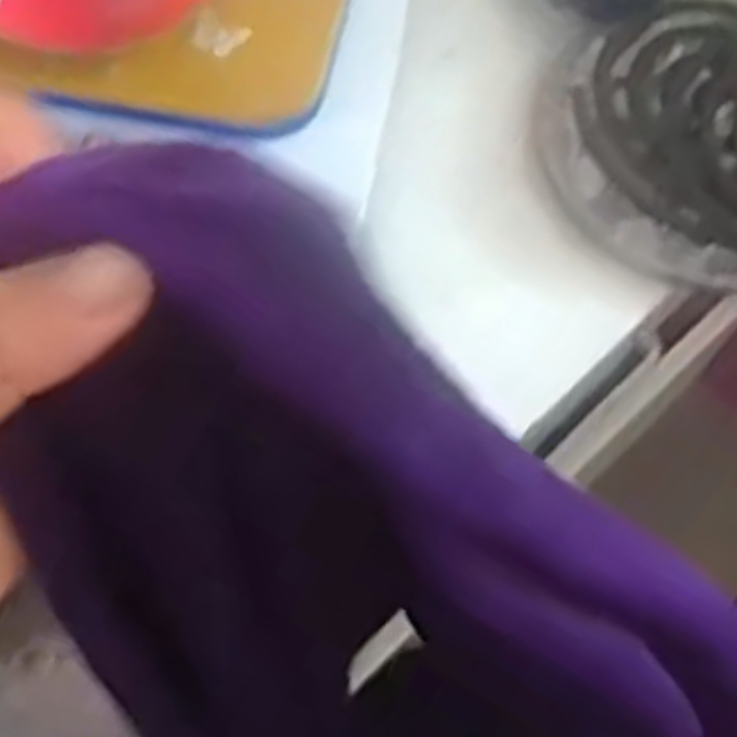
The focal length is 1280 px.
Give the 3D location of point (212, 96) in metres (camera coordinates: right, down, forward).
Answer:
(-0.055, -0.094, 0.452)

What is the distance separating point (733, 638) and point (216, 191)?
0.217 m

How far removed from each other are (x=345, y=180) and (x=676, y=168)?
13.9 cm

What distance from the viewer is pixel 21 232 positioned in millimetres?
217

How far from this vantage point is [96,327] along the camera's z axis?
0.213m

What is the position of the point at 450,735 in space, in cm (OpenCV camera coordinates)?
(3.8, 16.9, 58.0)

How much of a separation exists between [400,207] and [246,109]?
0.084 metres

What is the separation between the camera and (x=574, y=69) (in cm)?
53.3

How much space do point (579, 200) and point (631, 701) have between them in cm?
22.5

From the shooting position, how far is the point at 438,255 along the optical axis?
0.508m

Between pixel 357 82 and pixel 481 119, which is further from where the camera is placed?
pixel 481 119

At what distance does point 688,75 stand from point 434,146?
0.105 m

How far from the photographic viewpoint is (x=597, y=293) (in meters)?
0.508

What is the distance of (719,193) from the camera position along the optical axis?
1.675 feet

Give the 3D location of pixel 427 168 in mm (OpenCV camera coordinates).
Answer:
(23, -79, 521)

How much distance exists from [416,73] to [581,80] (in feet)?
0.221

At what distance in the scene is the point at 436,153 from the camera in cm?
52.5

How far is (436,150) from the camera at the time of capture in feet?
1.722

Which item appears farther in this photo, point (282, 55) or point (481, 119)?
point (481, 119)

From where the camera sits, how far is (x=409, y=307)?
49.5 cm
